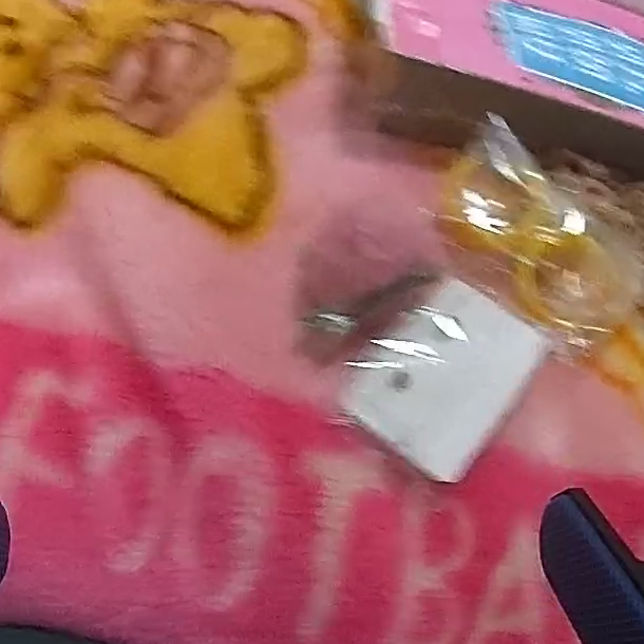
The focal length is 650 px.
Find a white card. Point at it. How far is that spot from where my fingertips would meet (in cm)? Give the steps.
Where the fingertips would meet: at (269, 490), depth: about 13.1 cm
White card: at (444, 375), depth: about 18.8 cm
Ahead = object depth - fingertip depth = 18.8 - 13.1 = 5.7 cm
Right of the fingertips: about 5.2 cm
Down from the fingertips: about -1.9 cm
Total distance = sqrt(ahead^2 + right^2 + down^2) = sqrt(5.7^2 + 5.2^2 + (-1.9)^2) = 7.9 cm
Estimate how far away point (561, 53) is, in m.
0.32
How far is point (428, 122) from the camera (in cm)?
25.4
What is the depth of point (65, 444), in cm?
17.8
